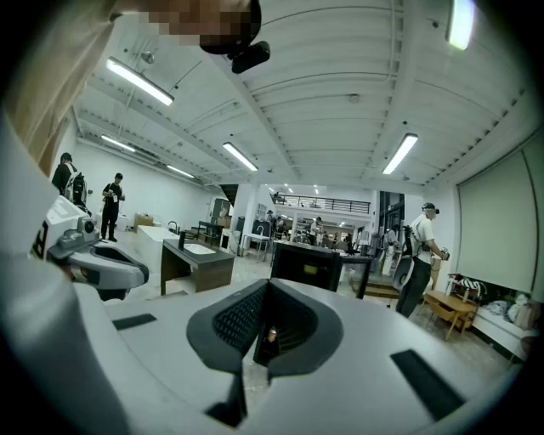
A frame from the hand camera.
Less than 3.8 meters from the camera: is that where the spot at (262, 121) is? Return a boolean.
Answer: True
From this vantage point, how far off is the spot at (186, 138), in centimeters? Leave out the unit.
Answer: 250.5
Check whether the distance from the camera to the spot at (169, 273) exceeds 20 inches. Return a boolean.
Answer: True
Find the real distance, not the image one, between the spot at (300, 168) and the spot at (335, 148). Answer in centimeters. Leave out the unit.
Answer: 133.2
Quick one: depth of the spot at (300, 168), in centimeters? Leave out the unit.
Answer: 353.0
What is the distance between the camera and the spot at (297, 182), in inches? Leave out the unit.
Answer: 162.9
